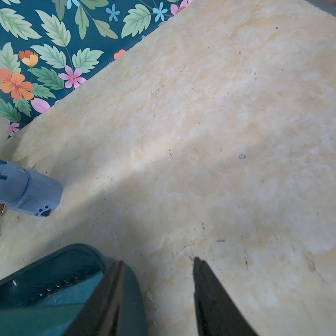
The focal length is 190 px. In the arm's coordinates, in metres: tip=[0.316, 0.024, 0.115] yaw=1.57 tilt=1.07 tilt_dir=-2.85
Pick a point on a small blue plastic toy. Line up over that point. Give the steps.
Small blue plastic toy: at (20, 188)
Spot straight below the gripper: (206, 277)
Offset right in the picture: about -0.234 m
Offset up in the picture: about 0.101 m
Picture right, in the arm's axes = (cos(yaw), sin(yaw)) = (cos(1.57), sin(1.57)) = (0.001, 1.000)
Picture up, in the arm's axes = (-sin(yaw), cos(yaw)) = (-1.000, 0.001)
Move = offset right * picture right + offset up * picture up = -0.234 * (0.001, 1.000) + 0.101 * (-1.000, 0.001) = (-0.101, -0.234) m
Goal = tip + move = (0.316, 0.024) + (-0.101, -0.234) = (0.215, -0.210) m
Distance to move = sqrt((-0.101)^2 + (-0.234)^2) = 0.255 m
Lined up before moving (within 0.02 m)? 0.255 >= 0.02, so no
